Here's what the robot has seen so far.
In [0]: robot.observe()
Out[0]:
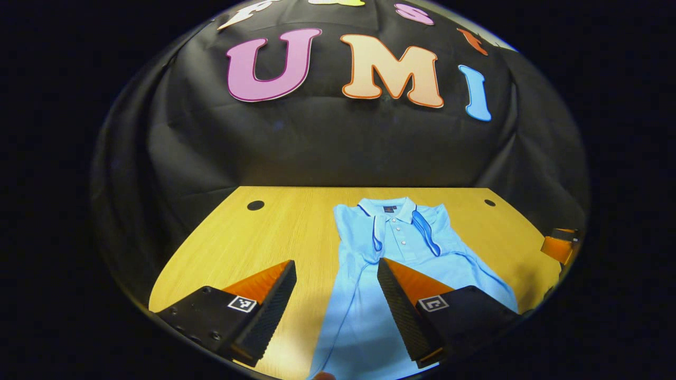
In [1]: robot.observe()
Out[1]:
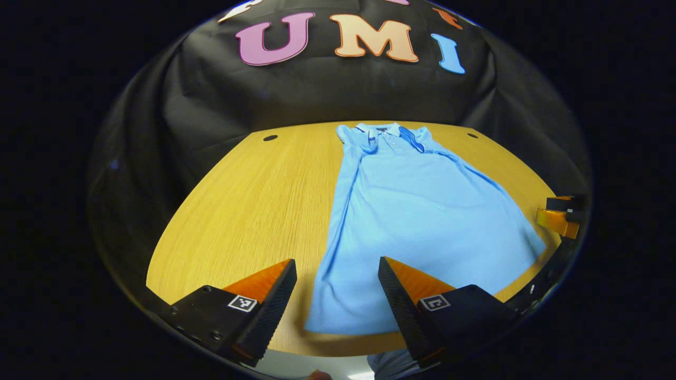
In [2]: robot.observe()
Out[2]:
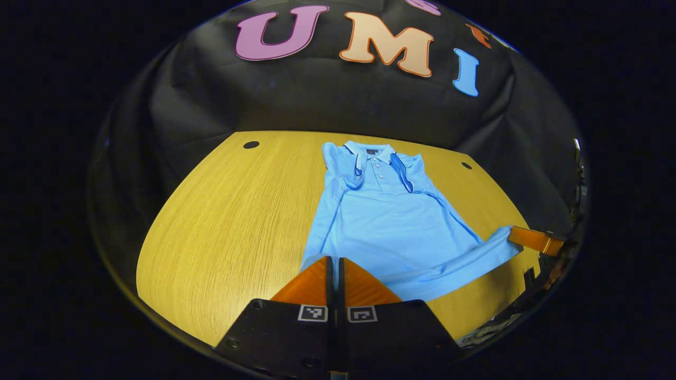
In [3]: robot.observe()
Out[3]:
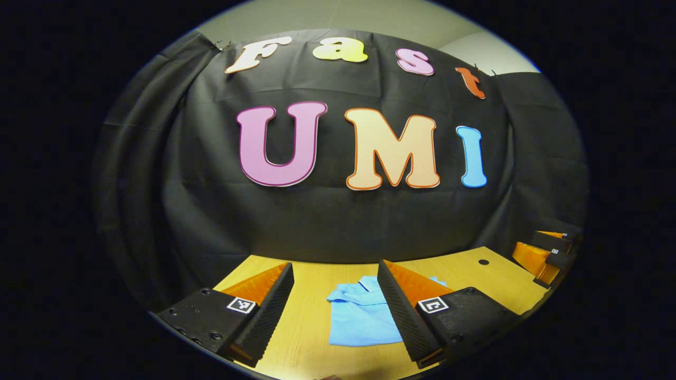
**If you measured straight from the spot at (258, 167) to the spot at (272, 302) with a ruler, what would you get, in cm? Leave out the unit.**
48.9

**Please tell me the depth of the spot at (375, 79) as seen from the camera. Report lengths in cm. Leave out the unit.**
51.1

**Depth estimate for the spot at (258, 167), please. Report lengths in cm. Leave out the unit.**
48.6

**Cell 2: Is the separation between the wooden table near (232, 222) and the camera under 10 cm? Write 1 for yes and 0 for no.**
0

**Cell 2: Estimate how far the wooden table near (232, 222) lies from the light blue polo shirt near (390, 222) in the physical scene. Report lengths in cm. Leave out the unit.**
28.2

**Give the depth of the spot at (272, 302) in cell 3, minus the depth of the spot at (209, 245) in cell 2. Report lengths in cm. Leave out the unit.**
-13.3

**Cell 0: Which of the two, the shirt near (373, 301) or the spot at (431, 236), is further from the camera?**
spot at (431, 236)

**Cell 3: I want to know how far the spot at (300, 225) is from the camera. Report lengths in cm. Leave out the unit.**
52.4

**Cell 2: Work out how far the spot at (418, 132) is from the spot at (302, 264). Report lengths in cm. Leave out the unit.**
64.1

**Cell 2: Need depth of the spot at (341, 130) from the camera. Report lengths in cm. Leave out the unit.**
57.4

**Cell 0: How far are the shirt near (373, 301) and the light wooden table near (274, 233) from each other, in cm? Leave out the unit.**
25.6

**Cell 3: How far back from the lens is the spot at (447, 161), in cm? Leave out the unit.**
50.1

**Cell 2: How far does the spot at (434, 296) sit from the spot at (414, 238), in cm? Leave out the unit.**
12.3

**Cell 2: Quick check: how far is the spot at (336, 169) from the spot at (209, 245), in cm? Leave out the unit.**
31.3

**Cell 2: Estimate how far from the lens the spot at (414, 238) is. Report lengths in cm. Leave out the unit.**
26.3

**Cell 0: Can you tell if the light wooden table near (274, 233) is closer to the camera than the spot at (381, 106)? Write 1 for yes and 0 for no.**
1

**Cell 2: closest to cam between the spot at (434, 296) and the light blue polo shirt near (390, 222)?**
spot at (434, 296)

